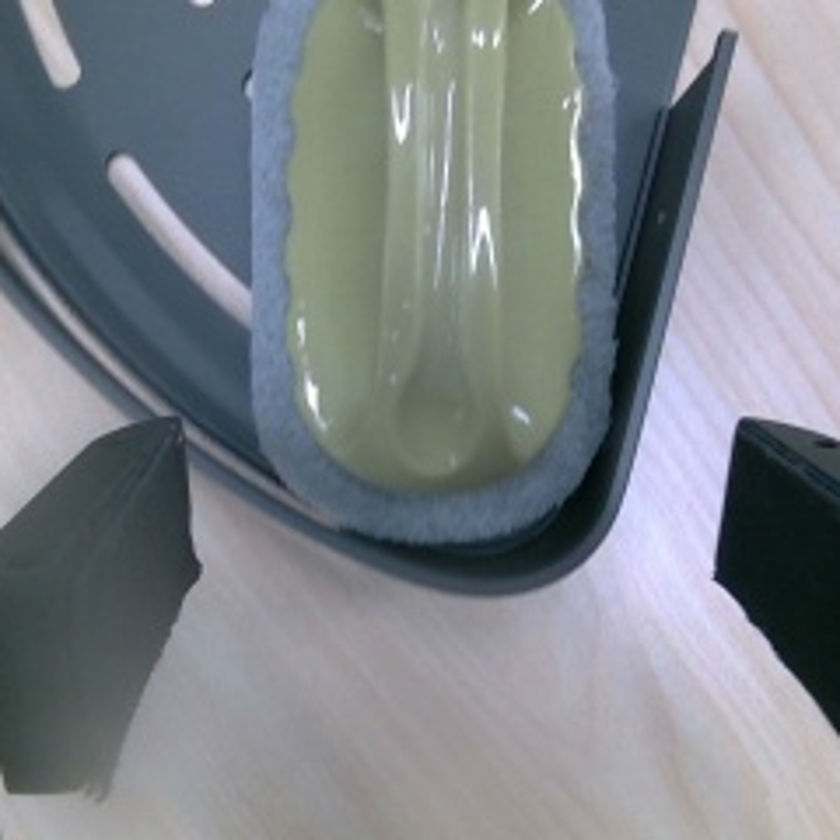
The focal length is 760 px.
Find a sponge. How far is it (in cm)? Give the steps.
Position in the image: (467, 498)
Opposite edges: (253, 272), (614, 272)
Size in pixels = 614 - 253 = 361 px
Real size ~ 7.9 cm
Distance from the camera = focal length * real size / size in pixels = 760 * 7.9 / 361 = 16.6 cm
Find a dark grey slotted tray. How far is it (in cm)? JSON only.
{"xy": [15, 148], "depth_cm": 18.9}
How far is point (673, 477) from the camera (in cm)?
19.1
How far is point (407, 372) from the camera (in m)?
0.15
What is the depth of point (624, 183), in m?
0.19
